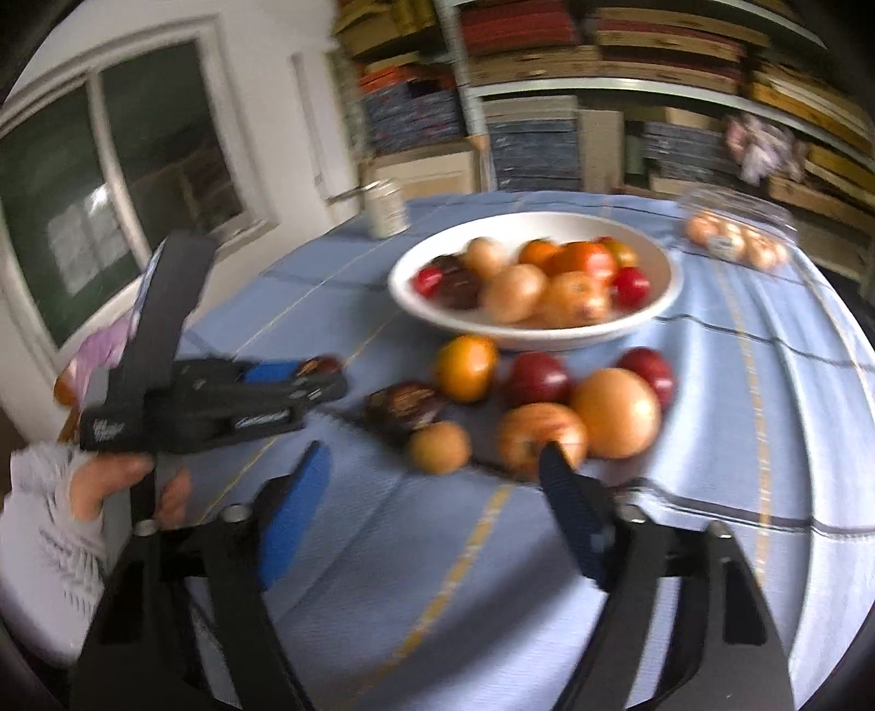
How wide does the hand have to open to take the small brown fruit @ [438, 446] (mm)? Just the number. 33
